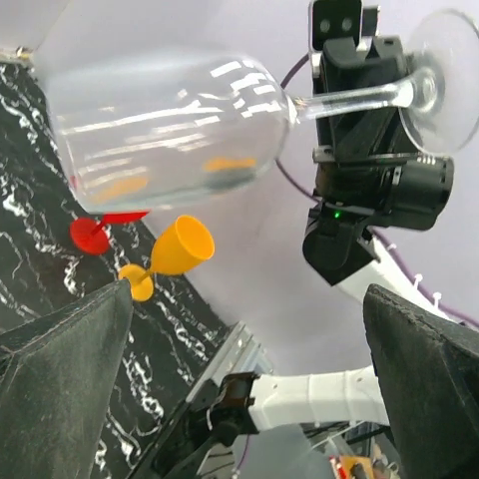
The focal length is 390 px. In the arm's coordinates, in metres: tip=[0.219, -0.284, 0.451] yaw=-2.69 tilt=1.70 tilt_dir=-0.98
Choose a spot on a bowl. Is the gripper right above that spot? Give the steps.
Bowl: at (169, 131)
Going straight down, the gripper lands: left of the image
Error right in the image ≈ -0.056 m, ignoring height (the point only appears right of the landing spot because of the viewpoint)
Error up in the image ≈ 0.033 m
Image right, in the arm's axes = (cos(yaw), sin(yaw)) = (cos(-2.69), sin(-2.69)) = (-0.900, -0.436)
Image up, in the arm's axes = (-sin(yaw), cos(yaw)) = (0.436, -0.900)
Move = error right × image right + error up × image up = -0.056 × (-0.900, -0.436) + 0.033 × (0.436, -0.900) = (0.065, -0.005) m
New position = tip + move = (0.219, -0.284) + (0.065, -0.005) = (0.284, -0.289) m
Distance to move = √(0.065² + (-0.005)²) = 0.065 m
Lined up (within 0.02 m)? 0.065 ≥ 0.02, so no
